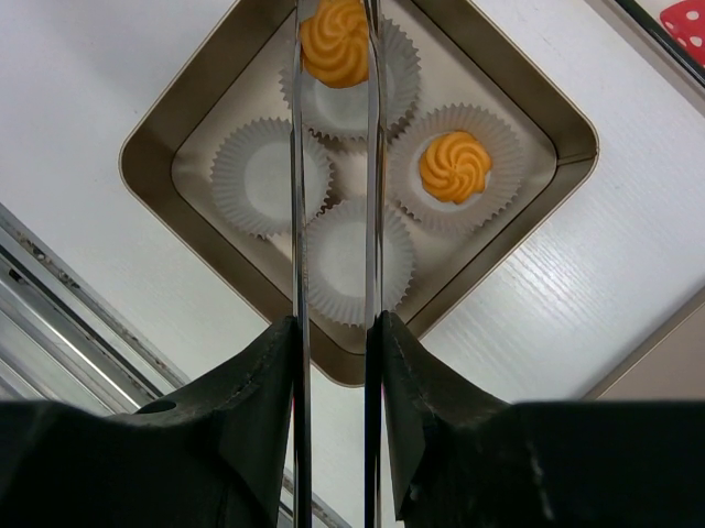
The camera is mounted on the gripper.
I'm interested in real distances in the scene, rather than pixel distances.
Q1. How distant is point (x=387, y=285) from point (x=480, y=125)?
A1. About 104 millimeters

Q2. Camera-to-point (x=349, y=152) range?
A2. About 269 millimeters

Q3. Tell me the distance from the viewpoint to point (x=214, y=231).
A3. About 278 millimeters

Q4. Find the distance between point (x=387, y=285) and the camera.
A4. About 255 millimeters

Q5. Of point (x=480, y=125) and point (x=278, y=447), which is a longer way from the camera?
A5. Point (x=480, y=125)

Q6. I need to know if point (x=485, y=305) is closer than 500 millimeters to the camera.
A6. Yep

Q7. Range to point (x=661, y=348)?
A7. About 266 millimeters

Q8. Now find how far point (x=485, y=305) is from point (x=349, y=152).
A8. About 129 millimeters

